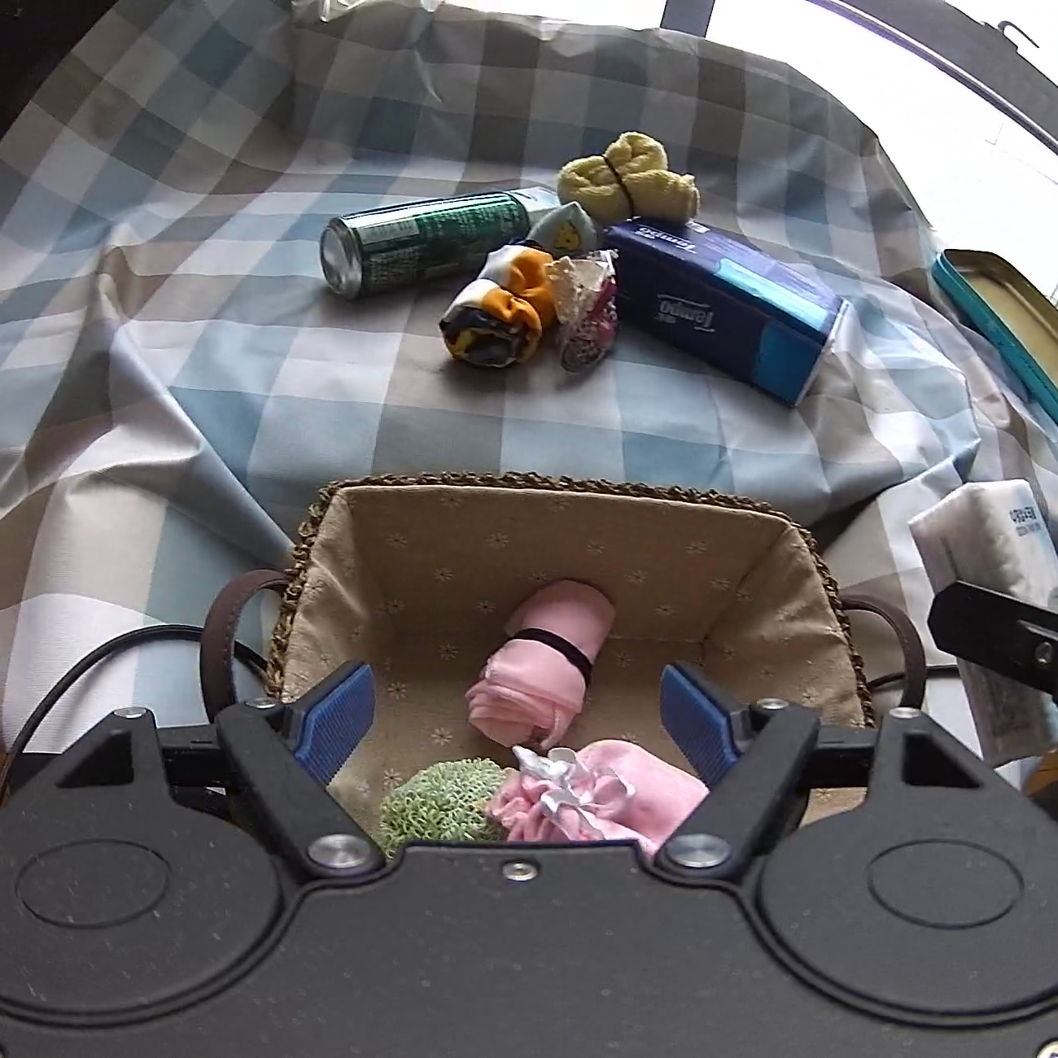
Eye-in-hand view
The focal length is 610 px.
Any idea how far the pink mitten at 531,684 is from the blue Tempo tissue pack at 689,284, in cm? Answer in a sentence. The vector from the pink mitten at 531,684 to the blue Tempo tissue pack at 689,284 has a length of 25 cm.
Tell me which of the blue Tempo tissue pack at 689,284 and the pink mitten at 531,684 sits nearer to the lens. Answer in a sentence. For the blue Tempo tissue pack at 689,284 versus the pink mitten at 531,684, closer to the camera is the pink mitten.
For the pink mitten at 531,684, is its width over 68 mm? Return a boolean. false
